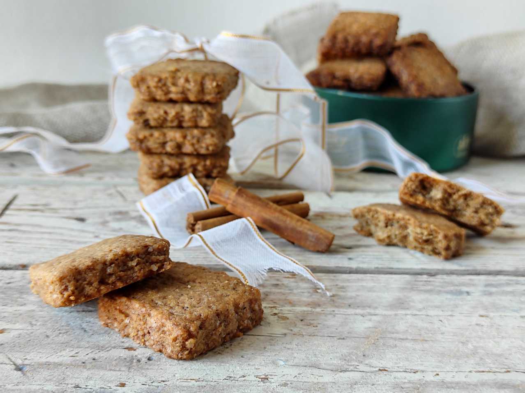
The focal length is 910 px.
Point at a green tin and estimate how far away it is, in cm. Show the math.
Location: (415, 122)
Opposite edges: (317, 92), (473, 136)
Apparent span = sqrt((473 - 317)^2 + (136 - 92)^2) = 162 px
True span: about 10.1 cm
Depth = focal length * true span / apparent span = 910 * 10.1 / 162 = 56.7 cm
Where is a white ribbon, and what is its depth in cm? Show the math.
Location: (217, 238)
Opposite edges: (146, 196), (324, 289)
Apparent span = sqrt((324 - 146)^2 + (289 - 196)^2) = 201 px
True span: about 9.8 cm
Depth = focal length * true span / apparent span = 910 * 9.8 / 201 = 44.4 cm
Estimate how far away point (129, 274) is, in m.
0.379
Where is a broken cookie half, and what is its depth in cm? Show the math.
Location: (411, 228)
Opposite edges: (351, 213), (464, 243)
Apparent span = sqrt((464 - 351)^2 + (243 - 213)^2) = 117 px
True span: about 5.7 cm
Depth = focal length * true span / apparent span = 910 * 5.7 / 117 = 44.3 cm
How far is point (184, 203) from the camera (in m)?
0.485
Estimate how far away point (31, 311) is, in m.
0.391
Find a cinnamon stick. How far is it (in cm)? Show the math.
Location: (271, 217)
Opposite edges: (211, 188), (330, 245)
Apparent span = sqrt((330 - 211)^2 + (245 - 188)^2) = 132 px
True span: about 6.7 cm
Depth = focal length * true span / apparent span = 910 * 6.7 / 132 = 46.2 cm
